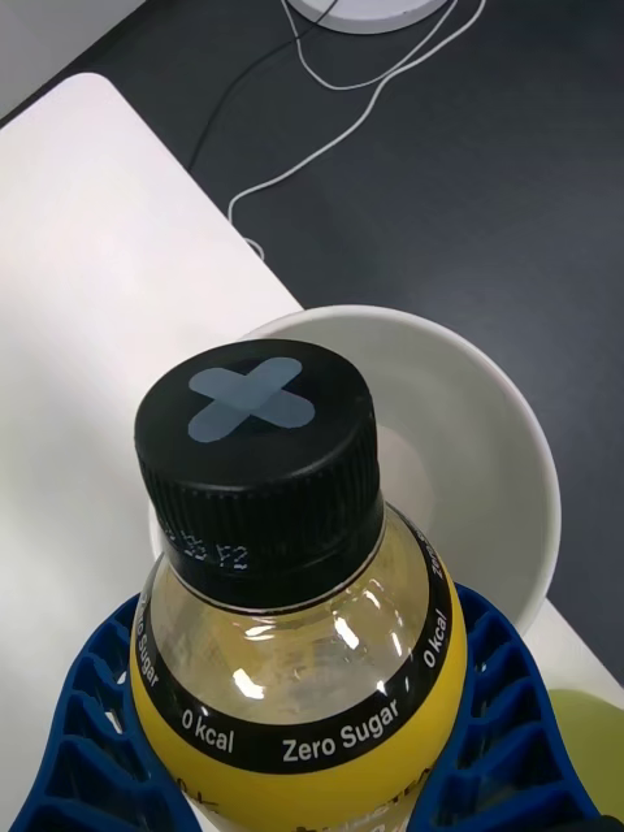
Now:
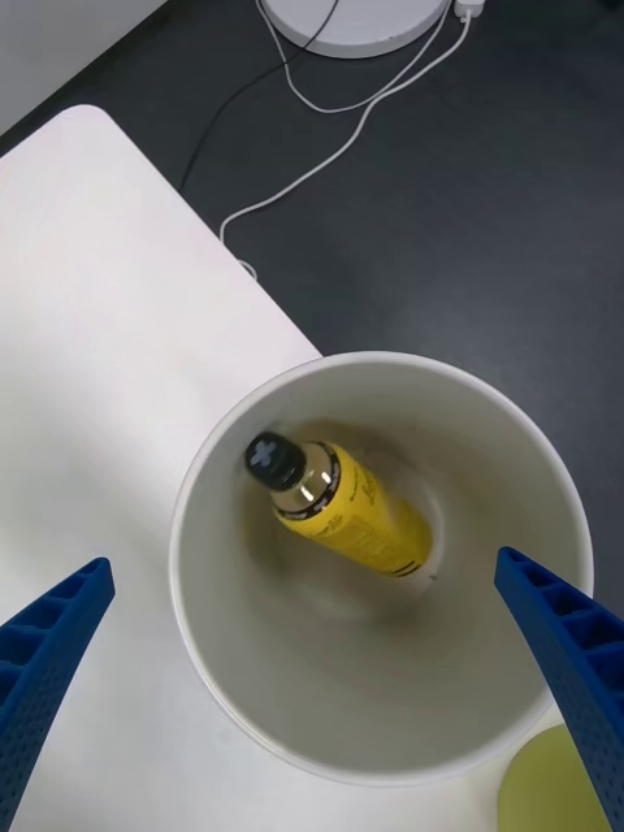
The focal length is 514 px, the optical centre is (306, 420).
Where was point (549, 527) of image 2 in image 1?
[524, 488]
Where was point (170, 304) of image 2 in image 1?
[170, 275]
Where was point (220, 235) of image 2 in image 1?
[228, 215]
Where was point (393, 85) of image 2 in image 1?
[406, 61]
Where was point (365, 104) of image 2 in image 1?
[378, 81]
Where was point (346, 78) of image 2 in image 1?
[358, 54]
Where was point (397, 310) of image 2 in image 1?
[404, 291]
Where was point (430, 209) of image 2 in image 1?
[441, 190]
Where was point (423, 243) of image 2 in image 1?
[432, 224]
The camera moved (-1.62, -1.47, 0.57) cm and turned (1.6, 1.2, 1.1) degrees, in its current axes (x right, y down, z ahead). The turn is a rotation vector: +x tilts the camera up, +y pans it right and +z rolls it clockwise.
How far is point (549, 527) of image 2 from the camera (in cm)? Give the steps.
In image 1: (524, 488)
Lens distortion: small
Corrected for the turn = (524, 488) rotated by (-1.6, -1.2, -1.1) degrees = (514, 498)
Parallax in x = 514 - 549 = -35 px
Pixels from centre = 514 - 306 = 208 px
Depth = (focal length * move right - pixels from centre * move ahead) / parallax = (514 * (-1.62) - 208 * 0.57) / (-35) = (-832.68 - 118.56) / (-35) = -951.24 / (-35) = 27.2 cm
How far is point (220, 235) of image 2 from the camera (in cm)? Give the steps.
In image 1: (228, 215)
Lens distortion: small
Corrected for the turn = (228, 215) rotated by (-1.6, -1.2, -1.1) degrees = (214, 232)
Parallax in x = 214 - 220 = -6 px, too small to triangulate
Depth by eye ~ 137.9 cm
